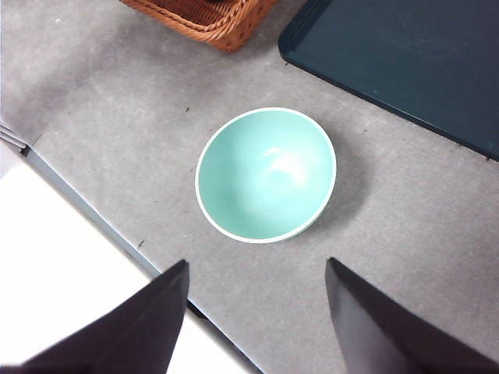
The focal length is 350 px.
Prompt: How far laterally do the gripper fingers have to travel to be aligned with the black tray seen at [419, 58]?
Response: right: 0.16 m

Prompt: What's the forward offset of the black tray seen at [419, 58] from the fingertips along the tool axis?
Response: roughly 0.26 m

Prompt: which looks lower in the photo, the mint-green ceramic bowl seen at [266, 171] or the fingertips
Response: the fingertips

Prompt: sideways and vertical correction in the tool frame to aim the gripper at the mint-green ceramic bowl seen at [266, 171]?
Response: right: 0.01 m, down: 0.04 m

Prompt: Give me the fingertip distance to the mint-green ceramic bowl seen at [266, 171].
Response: roughly 0.23 m

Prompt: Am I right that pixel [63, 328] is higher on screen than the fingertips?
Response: no

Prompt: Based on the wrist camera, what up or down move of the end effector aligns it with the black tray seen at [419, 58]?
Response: up: 0.06 m

